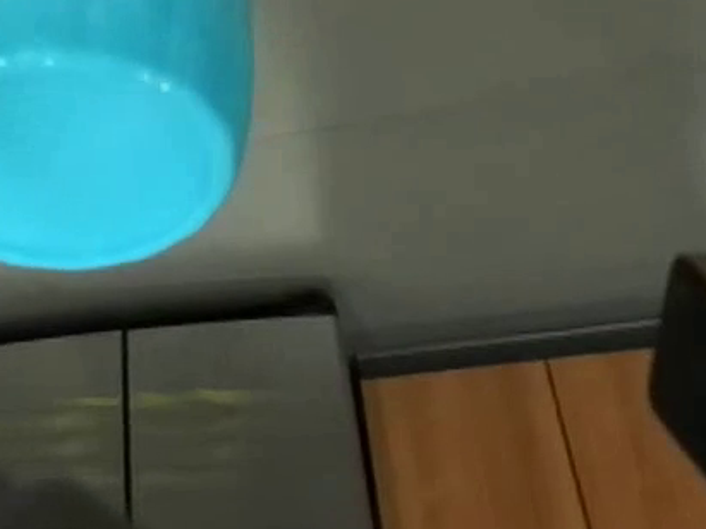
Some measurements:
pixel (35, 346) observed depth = 7.9 feet
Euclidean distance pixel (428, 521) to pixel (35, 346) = 2.6 feet
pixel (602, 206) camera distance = 7.0 feet
